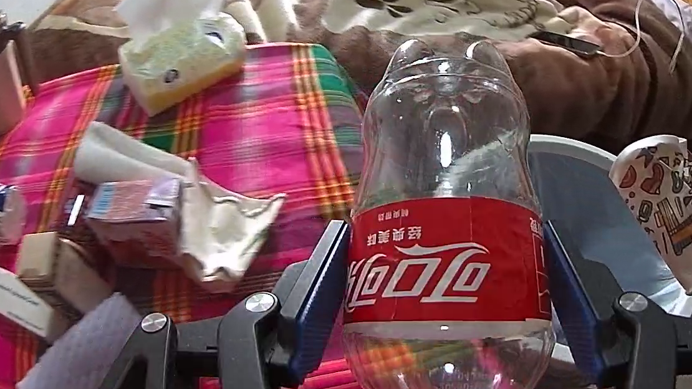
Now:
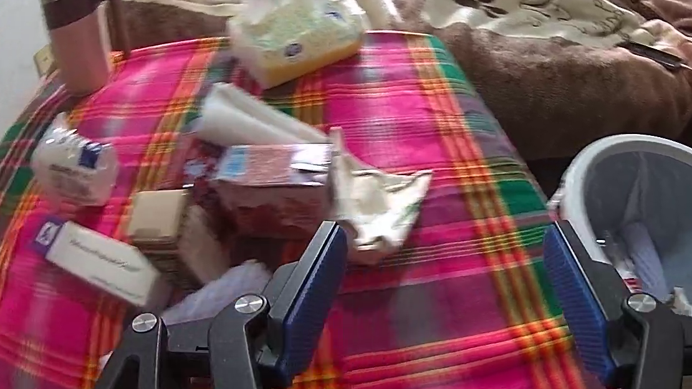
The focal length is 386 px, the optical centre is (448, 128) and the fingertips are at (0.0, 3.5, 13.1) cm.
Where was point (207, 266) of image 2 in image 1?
[90, 298]
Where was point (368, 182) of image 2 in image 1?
[226, 209]
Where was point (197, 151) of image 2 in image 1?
[76, 189]
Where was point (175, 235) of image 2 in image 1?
[50, 273]
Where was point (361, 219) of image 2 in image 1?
[216, 247]
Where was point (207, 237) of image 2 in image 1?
[87, 271]
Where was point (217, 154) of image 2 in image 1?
[91, 191]
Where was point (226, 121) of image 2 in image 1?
[97, 160]
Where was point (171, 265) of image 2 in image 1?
[56, 299]
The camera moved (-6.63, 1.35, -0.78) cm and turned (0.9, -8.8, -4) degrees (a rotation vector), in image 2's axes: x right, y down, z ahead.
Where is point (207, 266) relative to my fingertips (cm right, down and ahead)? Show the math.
Match in image 1: (90, 298)
Lens distortion: too large to triangulate
Estimated depth: about 17.2 cm
Right of the camera: about -13.3 cm
Down from the camera: about 7.6 cm
Offset = (right, down, depth) - fingertips = (-13.3, 7.6, 17.2) - (0.0, 3.5, 13.1) = (-13.3, 4.1, 4.1) cm
Would closing now pinch that exact spot? no
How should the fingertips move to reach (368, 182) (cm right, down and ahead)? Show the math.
Match in image 1: (226, 209)
Lens distortion: too large to triangulate
Estimated depth: about 26.1 cm
Right of the camera = (x - centre x) * depth / focal length = (368 - 448) * 26.1 / 386 = -5.4 cm
Down from the camera = (y - centre y) * depth / focal length = (182 - 128) * 26.1 / 386 = 3.7 cm
Offset = (right, down, depth) - fingertips = (-5.4, 3.7, 26.1) - (0.0, 3.5, 13.1) = (-5.4, 0.2, 13.0) cm
Would closing now pinch that exact spot? no
